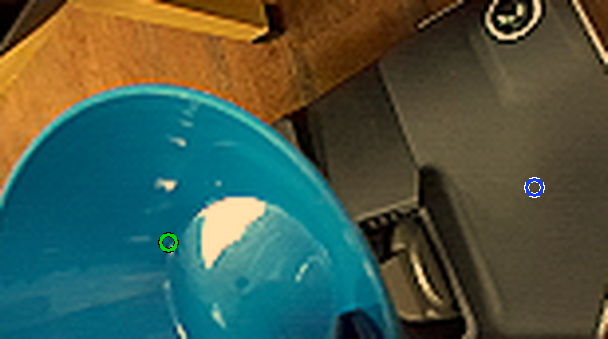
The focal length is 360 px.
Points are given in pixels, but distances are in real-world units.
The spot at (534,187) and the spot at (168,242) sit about forty centimetres from each other.
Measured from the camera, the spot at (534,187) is forty centimetres away.
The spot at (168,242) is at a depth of nineteen centimetres.
